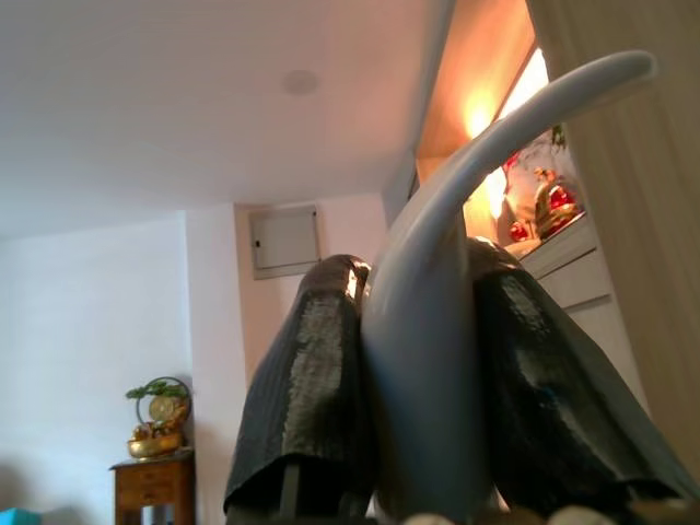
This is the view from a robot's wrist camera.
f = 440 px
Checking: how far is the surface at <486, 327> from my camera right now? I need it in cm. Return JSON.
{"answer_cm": 6.6}
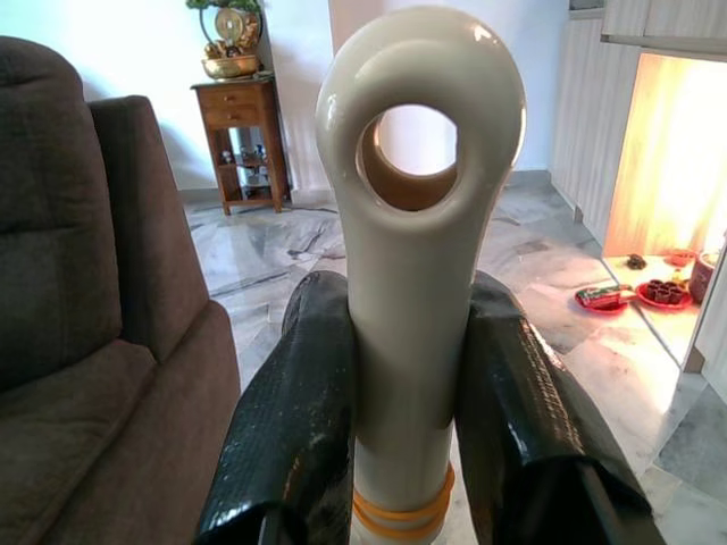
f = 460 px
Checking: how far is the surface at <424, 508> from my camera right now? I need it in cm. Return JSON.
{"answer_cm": 10.0}
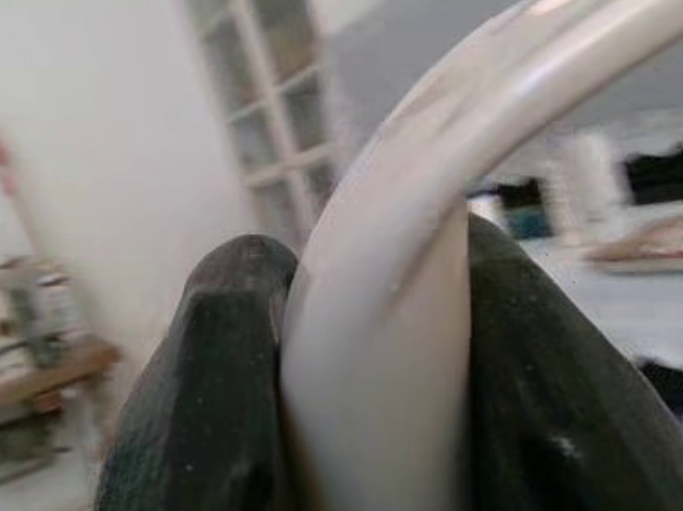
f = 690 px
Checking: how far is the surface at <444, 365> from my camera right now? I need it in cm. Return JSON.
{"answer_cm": 6.3}
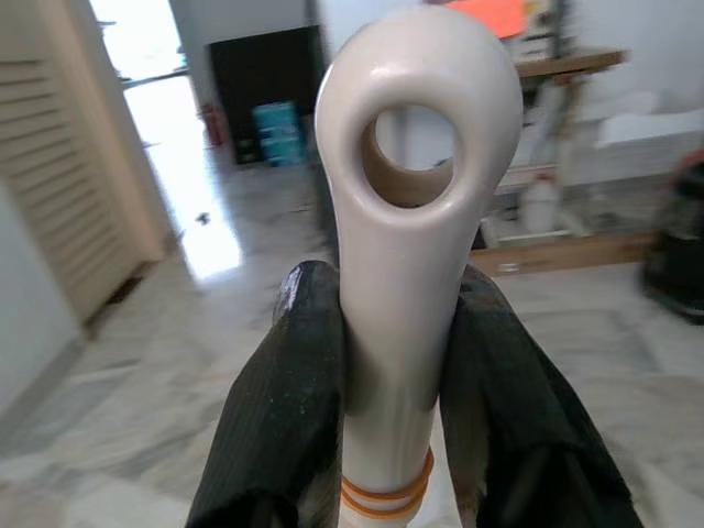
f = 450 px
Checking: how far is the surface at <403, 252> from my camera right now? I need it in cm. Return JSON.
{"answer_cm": 6.5}
